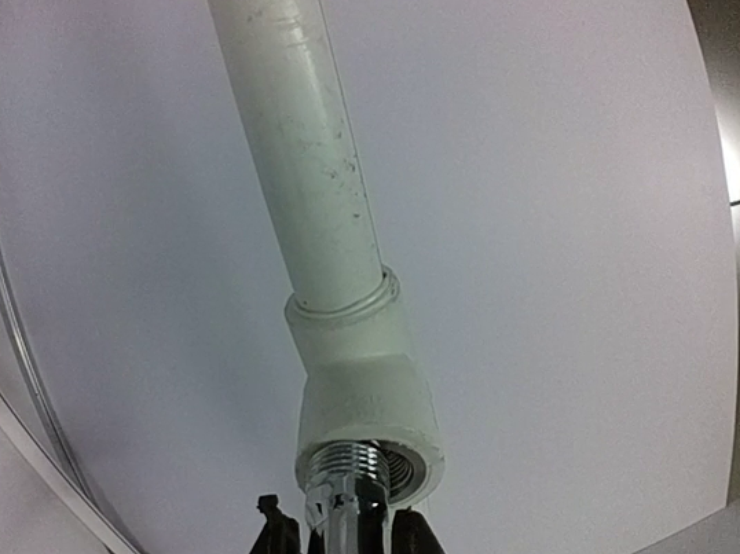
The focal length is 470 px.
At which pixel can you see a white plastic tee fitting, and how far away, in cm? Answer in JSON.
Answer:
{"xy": [367, 406], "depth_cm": 11.1}

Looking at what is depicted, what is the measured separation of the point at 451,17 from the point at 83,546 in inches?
28.69

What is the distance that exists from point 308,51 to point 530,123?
0.437m

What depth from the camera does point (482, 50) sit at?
0.458 metres

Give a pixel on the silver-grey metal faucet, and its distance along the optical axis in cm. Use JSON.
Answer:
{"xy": [348, 472], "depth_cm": 9.6}

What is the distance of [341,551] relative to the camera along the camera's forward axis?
0.258 feet

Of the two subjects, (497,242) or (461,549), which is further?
(461,549)

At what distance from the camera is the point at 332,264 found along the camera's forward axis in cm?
11.6

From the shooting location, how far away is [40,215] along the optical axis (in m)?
0.447

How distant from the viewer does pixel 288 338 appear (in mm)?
493

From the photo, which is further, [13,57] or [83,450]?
[83,450]

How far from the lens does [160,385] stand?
0.491 meters

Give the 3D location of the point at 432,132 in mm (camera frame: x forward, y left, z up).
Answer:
(469, -65, 148)

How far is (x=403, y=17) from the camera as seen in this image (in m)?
0.446

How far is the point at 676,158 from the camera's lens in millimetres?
491

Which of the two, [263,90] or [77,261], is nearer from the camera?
[263,90]

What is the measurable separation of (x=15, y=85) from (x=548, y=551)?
931 millimetres

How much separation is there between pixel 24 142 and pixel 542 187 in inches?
23.19

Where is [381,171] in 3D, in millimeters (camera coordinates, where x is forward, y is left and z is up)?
(471, -12, 107)
